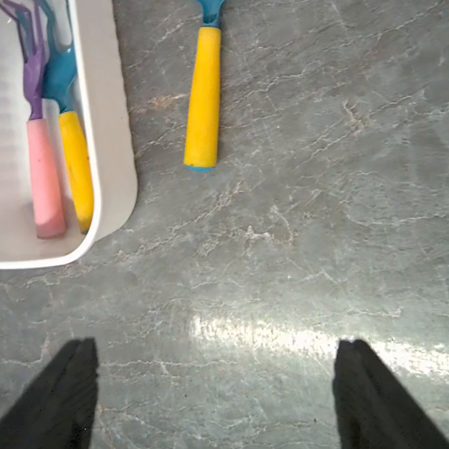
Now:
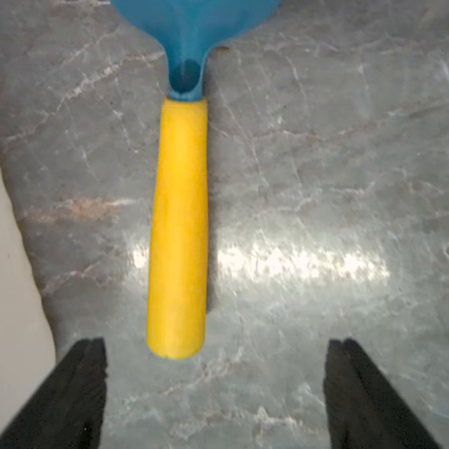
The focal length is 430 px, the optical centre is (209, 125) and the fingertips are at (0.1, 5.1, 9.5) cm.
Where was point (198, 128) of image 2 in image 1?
[215, 39]
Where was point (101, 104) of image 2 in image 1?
[173, 43]
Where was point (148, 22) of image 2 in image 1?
out of view
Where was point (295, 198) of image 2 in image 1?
[265, 83]
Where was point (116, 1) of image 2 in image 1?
out of view
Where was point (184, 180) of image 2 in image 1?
[207, 64]
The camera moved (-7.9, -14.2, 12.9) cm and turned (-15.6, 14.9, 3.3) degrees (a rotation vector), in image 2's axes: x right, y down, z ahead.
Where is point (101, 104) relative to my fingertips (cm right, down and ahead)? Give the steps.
Match in image 1: (173, 43)
Lens distortion: small
Without the rotation = (173, 43) rotated by (15.6, -14.9, -3.3) degrees = (35, -93)
Disparity in y = -93 - 104 = -197 px
Pixels from centre = -93 - 125 = -218 px
Depth = (focal length · move down - pixels from centre · move ahead) / disparity = (430 · (-14.2) - (-218) · 12.9) / (-197) = (-6106 - (-2812.2)) / (-197) = -3293.8 / (-197) = 16.7 cm
Right of the camera = (x - centre x) · depth / focal length = (101 - 209) · 16.7 / 430 = -4.2 cm
Down from the camera = (y - centre y) · depth / focal length = (104 - 125) · 16.7 / 430 = -0.8 cm
From the fingertips = (right, down, depth) - fingertips = (-4.2, -0.8, 16.7) - (0.1, 5.1, 9.5) = (-4.3, -5.9, 7.2) cm
Between the fingers? no
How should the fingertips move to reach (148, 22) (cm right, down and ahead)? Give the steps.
Match in image 1: out of view, so can't triangulate
Estimated depth ≈ 15.3 cm
Right of the camera ≈ -2.2 cm
Down from the camera ≈ -3.4 cm
From the fingertips = (right, down, depth) - fingertips = (-2.2, -3.4, 15.3) - (0.1, 5.1, 9.5) = (-2.3, -8.5, 5.8) cm
Between the fingers? no
